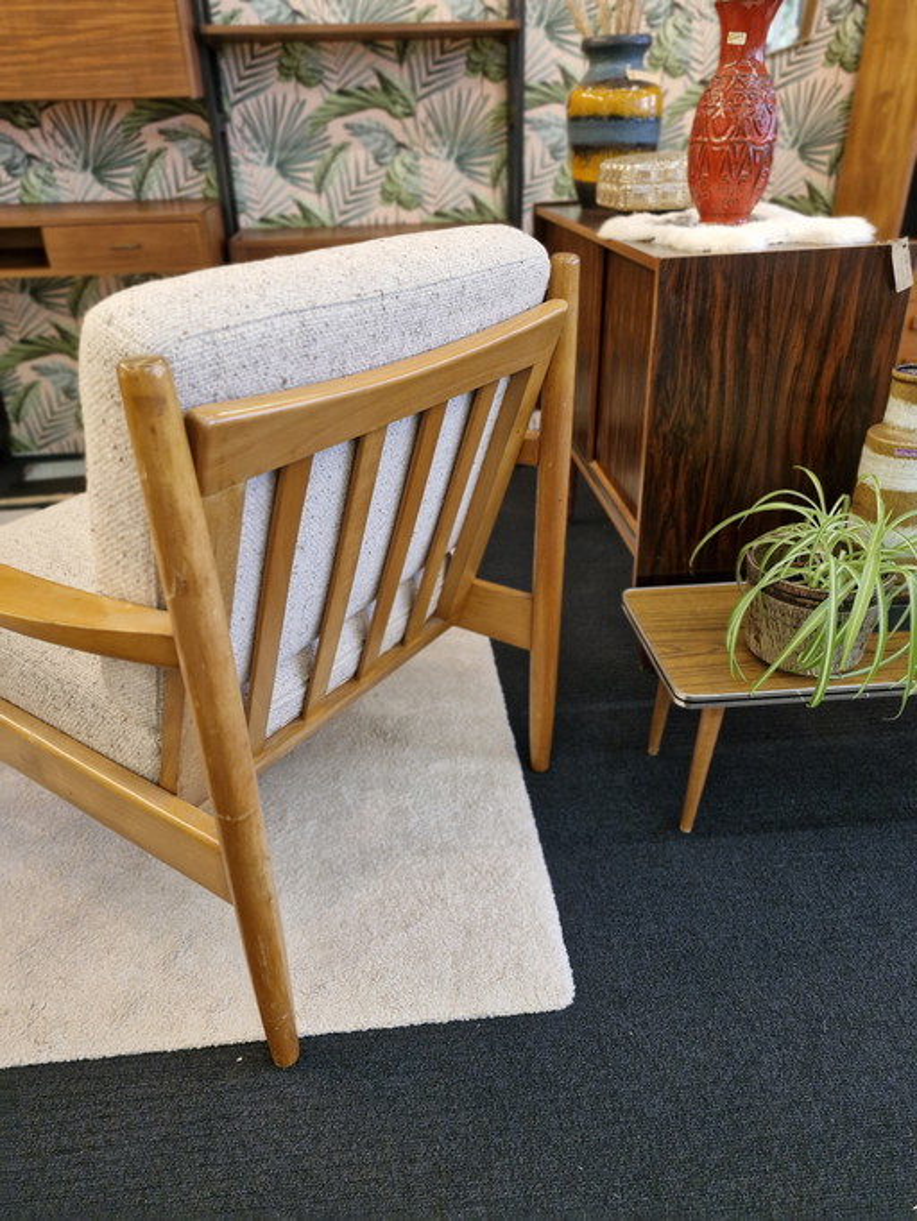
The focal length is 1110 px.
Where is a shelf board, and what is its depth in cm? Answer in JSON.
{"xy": [355, 31], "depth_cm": 251.5}
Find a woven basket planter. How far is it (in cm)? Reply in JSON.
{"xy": [788, 620], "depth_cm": 152.3}
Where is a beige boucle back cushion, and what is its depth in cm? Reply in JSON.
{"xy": [280, 355], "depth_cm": 109.4}
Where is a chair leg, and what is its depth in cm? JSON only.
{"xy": [550, 520], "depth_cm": 161.9}
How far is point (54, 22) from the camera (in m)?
2.39
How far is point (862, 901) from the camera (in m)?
1.56
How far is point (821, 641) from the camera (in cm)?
148.8
